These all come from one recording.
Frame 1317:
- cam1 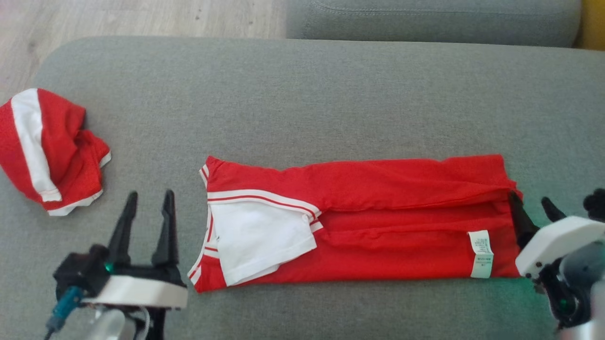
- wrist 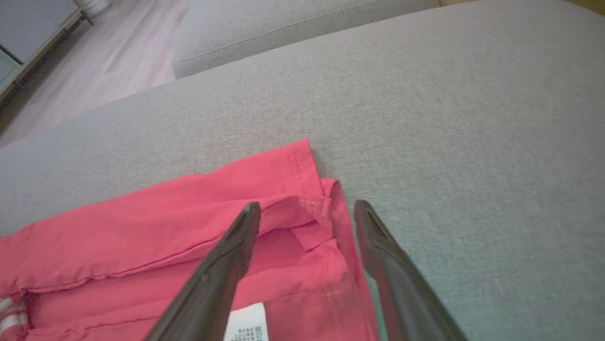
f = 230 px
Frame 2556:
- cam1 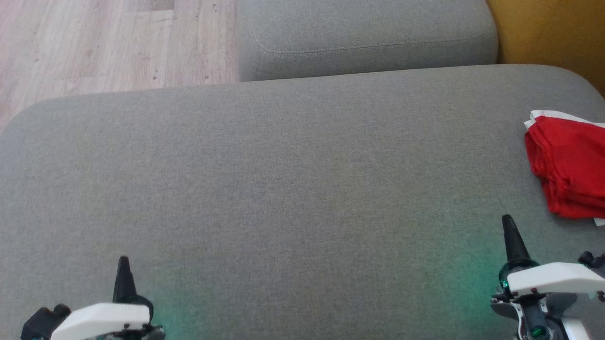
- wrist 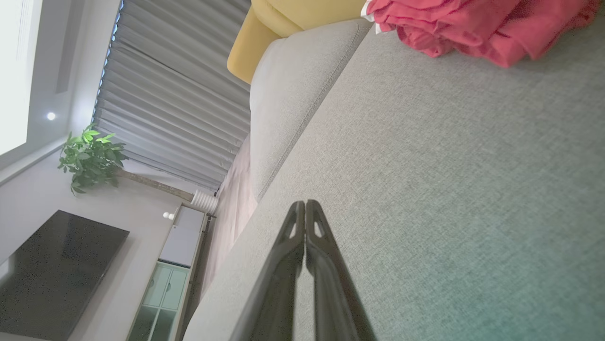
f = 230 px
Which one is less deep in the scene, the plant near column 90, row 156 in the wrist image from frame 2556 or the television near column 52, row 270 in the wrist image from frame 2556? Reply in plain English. The plant near column 90, row 156 in the wrist image from frame 2556 and the television near column 52, row 270 in the wrist image from frame 2556 differ in depth, and the closer of them is the television.
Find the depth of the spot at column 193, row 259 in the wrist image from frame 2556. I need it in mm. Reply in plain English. Measured from the camera, the spot at column 193, row 259 in the wrist image from frame 2556 is 2472 mm away.
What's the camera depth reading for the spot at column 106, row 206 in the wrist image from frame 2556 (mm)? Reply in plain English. From where the picture was taken, the spot at column 106, row 206 in the wrist image from frame 2556 is about 2741 mm away.
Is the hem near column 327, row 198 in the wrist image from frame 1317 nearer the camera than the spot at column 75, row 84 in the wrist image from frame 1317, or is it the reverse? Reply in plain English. In the depth comparison of the hem near column 327, row 198 in the wrist image from frame 1317 and the spot at column 75, row 84 in the wrist image from frame 1317, the closer one is the hem near column 327, row 198 in the wrist image from frame 1317.
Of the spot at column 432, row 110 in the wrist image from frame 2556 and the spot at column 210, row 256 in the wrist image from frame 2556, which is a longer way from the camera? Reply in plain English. As for the spot at column 432, row 110 in the wrist image from frame 2556 and the spot at column 210, row 256 in the wrist image from frame 2556, the farther away is the spot at column 210, row 256 in the wrist image from frame 2556.
